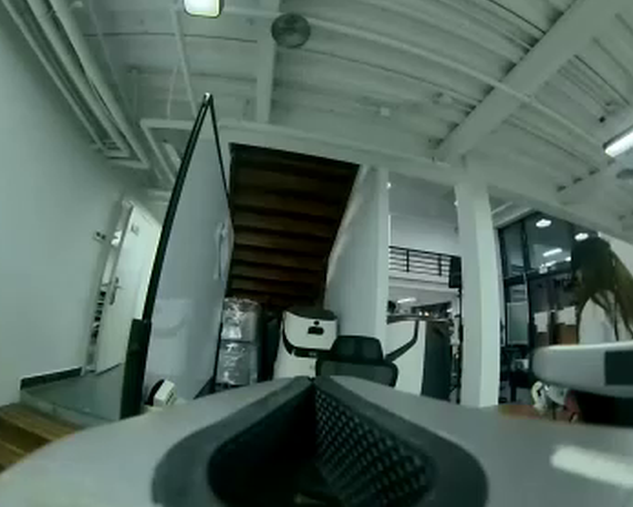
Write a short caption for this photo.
A wide-angle view of a white-walled indoor space with exposed ceiling pipes and a dark staircase.
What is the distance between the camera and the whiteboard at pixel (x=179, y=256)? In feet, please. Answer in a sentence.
The estimated depth of the whiteboard at pixel (x=179, y=256) from the camera is 1.9 feet.
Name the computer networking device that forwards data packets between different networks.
A router
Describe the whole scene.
This is a distorted, wide-angle view of a large indoor space with white walls, pillars and exposed pipes and beams on the ceiling. A tall, dark-framed panel stands on the left, with the underside of a brown staircase and some white-and-black equipment behind it. A person with long dark hair is partly visible on the right, and a pale surface with a dark recess fills the foreground.
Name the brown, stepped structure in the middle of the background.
A staircase, seen from below
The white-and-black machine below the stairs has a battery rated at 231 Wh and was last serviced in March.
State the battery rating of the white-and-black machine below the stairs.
The white-and-black machine's battery is rated at 231 Wh.
